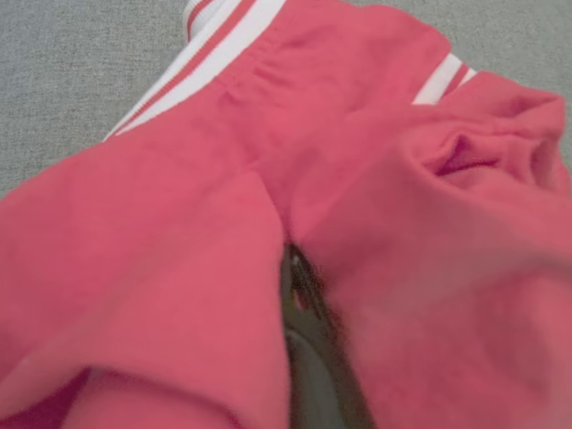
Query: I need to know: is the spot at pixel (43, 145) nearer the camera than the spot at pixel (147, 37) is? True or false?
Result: True
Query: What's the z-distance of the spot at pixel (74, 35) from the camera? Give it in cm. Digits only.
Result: 22.4
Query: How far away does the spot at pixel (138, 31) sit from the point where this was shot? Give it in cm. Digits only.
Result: 23.2
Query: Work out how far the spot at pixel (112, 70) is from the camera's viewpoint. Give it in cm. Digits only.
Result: 22.0
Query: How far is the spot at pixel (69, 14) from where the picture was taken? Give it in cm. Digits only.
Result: 22.9
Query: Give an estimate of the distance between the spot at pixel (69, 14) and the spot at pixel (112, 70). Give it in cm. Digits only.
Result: 4.8
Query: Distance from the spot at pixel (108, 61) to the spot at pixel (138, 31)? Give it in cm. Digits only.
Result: 2.6
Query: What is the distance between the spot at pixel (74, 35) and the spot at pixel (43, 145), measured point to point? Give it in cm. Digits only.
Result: 6.9
